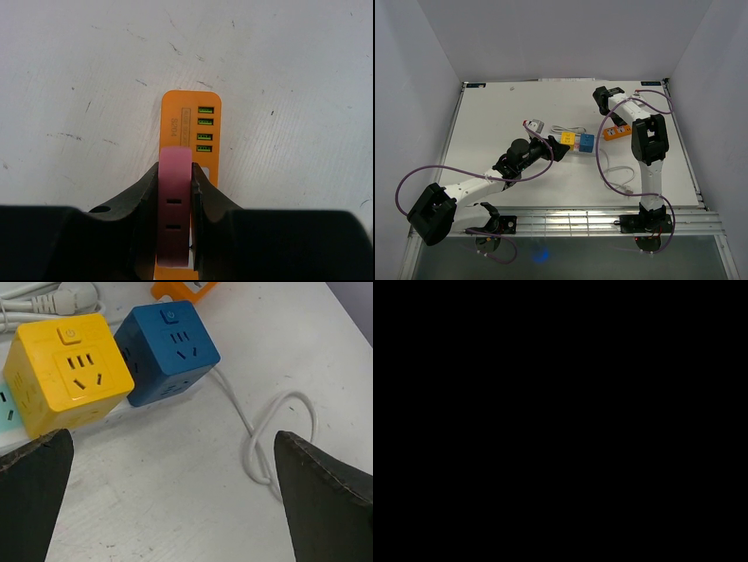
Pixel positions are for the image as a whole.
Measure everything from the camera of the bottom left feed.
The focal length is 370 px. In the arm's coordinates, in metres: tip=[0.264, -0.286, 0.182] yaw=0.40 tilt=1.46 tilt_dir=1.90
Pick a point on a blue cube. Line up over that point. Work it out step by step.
Blue cube: pixel (169, 346)
Spot straight below the gripper: (62, 521)
Error right in the picture ~ 0.032 m
Error up in the picture ~ 0.110 m
Picture right, in the arm's axes = (cos(yaw), sin(yaw)) = (cos(0.40), sin(0.40)) = (0.921, 0.389)
Picture up, in the arm's axes = (-sin(yaw), cos(yaw)) = (-0.389, 0.921)
Move = error right * picture right + error up * picture up = 0.032 * (0.921, 0.389) + 0.110 * (-0.389, 0.921) = (-0.013, 0.114) m
New position = tip + move = (0.264, -0.286) + (-0.013, 0.114) = (0.251, -0.172) m
Length of the move = sqrt((-0.013)**2 + 0.114**2) = 0.115 m
Already lined up (within 0.02 m)? 0.115 >= 0.02, so no
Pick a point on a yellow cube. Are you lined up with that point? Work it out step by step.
Yellow cube: pixel (69, 375)
Spot straight below the gripper: (62, 521)
Error right in the picture ~ -0.032 m
Error up in the picture ~ 0.063 m
Picture right, in the arm's axes = (cos(yaw), sin(yaw)) = (cos(0.40), sin(0.40)) = (0.921, 0.389)
Picture up, in the arm's axes = (-sin(yaw), cos(yaw)) = (-0.389, 0.921)
Move = error right * picture right + error up * picture up = -0.032 * (0.921, 0.389) + 0.063 * (-0.389, 0.921) = (-0.054, 0.046) m
New position = tip + move = (0.264, -0.286) + (-0.054, 0.046) = (0.210, -0.240) m
Length of the move = sqrt((-0.054)**2 + 0.046**2) = 0.071 m
Lined up (within 0.02 m)? 0.071 >= 0.02, so no
